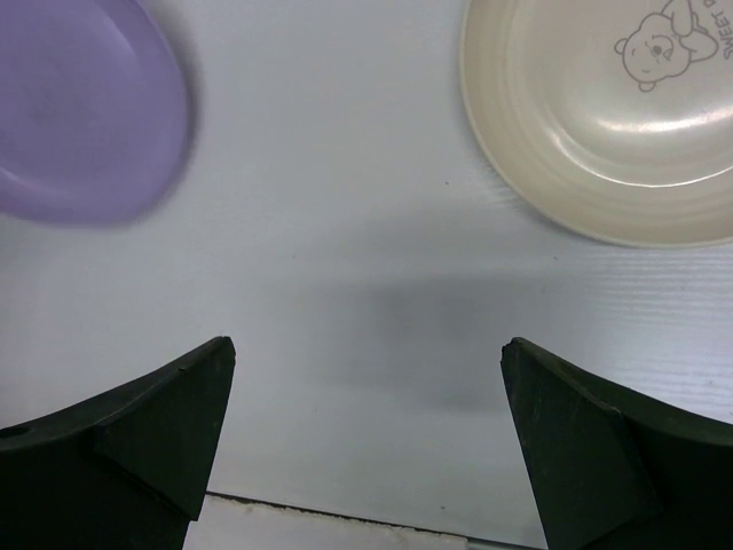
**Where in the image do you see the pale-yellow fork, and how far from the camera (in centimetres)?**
This photo doesn't show any pale-yellow fork.

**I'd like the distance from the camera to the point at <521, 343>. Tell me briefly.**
That's 13.4 cm.

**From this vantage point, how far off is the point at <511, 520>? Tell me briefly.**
29.2 cm, roughly.

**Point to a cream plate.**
<607, 127>

